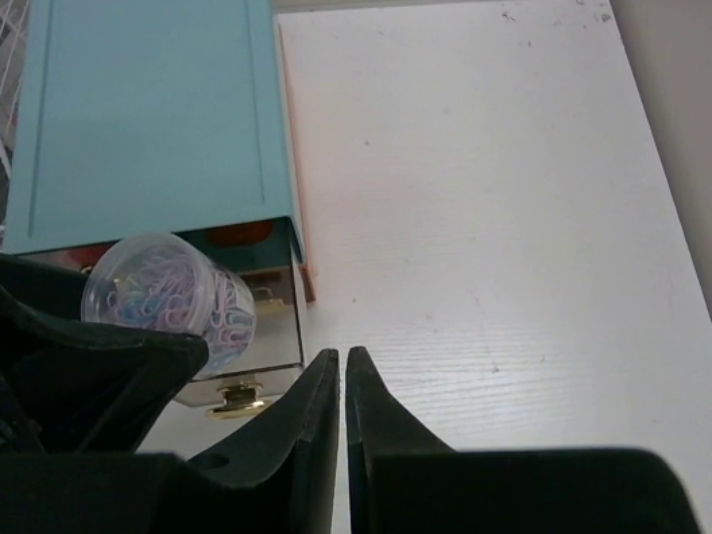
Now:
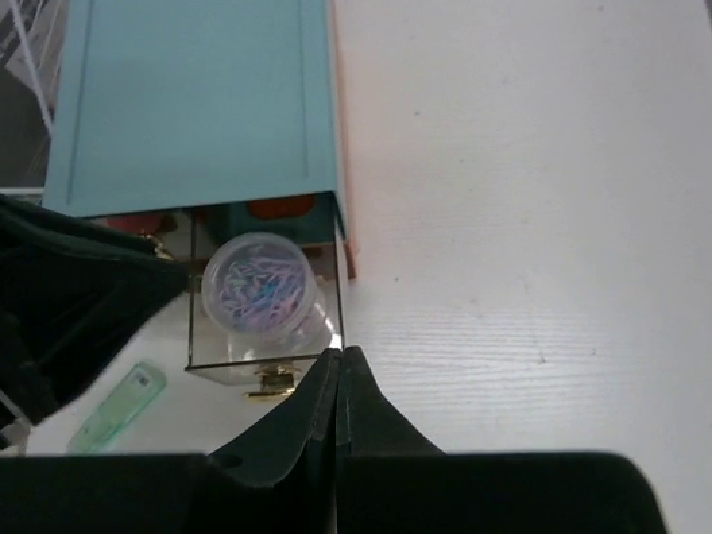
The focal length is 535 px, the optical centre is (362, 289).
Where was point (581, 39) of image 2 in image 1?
[514, 71]
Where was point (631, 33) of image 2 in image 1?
[558, 65]
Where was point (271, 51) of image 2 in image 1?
[224, 88]
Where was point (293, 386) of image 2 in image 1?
[257, 398]
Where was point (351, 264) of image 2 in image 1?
[309, 287]
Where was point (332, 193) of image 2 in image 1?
[288, 218]
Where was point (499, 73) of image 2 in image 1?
[441, 104]
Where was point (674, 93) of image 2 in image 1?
[600, 118]
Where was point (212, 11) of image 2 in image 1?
[166, 52]
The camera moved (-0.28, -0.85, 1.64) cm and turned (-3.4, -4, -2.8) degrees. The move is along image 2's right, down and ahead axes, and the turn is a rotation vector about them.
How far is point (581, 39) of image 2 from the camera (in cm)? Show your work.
Same point in image 1: (514, 71)
Lens distortion: small
With the camera's turn undone = (514, 71) rotated by (3.4, 4, 2.8) degrees = (572, 36)
Parallax in x = 572 - 581 = -9 px, too small to triangulate
Depth ≈ 47.7 cm
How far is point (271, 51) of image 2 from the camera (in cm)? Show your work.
Same point in image 1: (224, 88)
Lens distortion: small
With the camera's turn undone = (224, 88) rotated by (3.4, 4, 2.8) degrees = (271, 49)
Parallax in y = 49 - 51 = -2 px, too small to triangulate
Depth ≈ 31.2 cm
